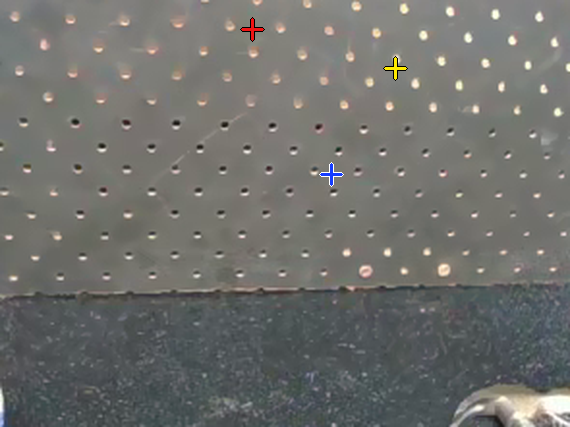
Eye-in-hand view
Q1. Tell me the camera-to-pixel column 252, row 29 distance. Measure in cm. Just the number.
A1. 31.6

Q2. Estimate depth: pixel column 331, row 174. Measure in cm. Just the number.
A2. 35.6

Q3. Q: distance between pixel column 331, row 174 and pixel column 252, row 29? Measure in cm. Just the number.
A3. 9.0

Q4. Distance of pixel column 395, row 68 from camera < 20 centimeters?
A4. No

